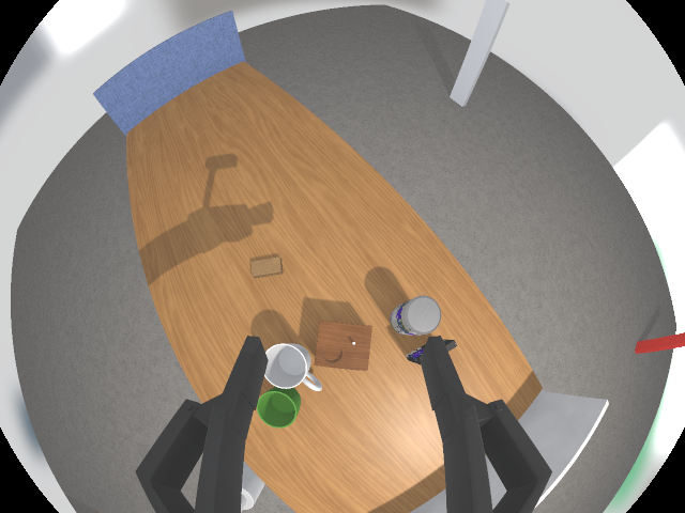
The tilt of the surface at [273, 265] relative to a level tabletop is 0 deg.
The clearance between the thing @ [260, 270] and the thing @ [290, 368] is 151 millimetres.
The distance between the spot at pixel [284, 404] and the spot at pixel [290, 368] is 84 millimetres.
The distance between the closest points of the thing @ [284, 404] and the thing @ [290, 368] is 14 millimetres.
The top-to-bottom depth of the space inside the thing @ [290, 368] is 96 millimetres.
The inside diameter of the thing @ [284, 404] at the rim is 69 millimetres.
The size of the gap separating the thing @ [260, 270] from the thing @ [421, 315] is 247 millimetres.
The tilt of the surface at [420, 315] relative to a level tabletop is 0 deg.
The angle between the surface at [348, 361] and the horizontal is 1 deg.
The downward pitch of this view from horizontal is 72 deg.
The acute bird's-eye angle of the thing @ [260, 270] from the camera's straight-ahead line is 77 deg.
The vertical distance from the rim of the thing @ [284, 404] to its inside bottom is 75 millimetres.
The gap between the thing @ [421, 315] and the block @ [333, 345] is 49 millimetres.
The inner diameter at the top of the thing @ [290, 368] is 74 millimetres.
